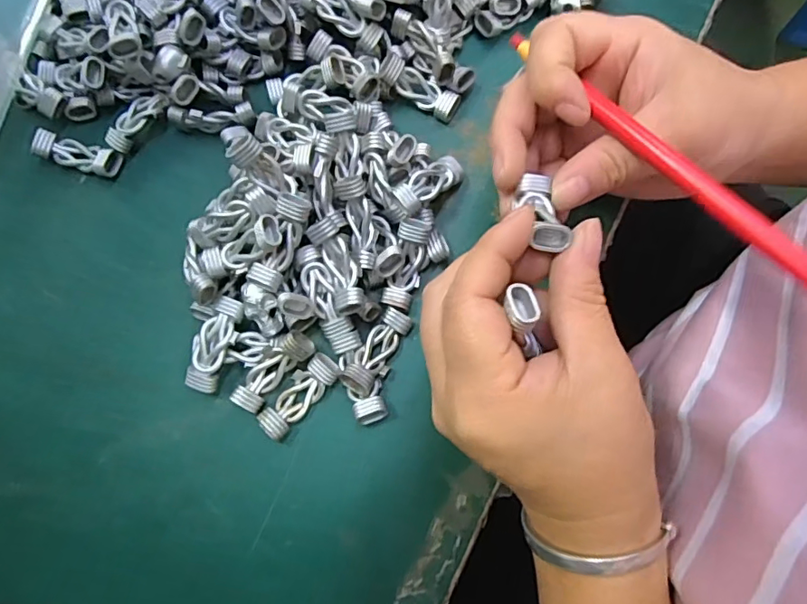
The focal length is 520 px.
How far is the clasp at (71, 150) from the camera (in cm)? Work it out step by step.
Opposite edges: (31, 141), (121, 168)
Physical size ≈ 5.0 cm
Size in pixels = √((121 - 31)² + (168 - 141)²) = 94 px
Depth = focal length · physical size / size in pixels = 520 · 5.0 / 94 = 27.7 cm
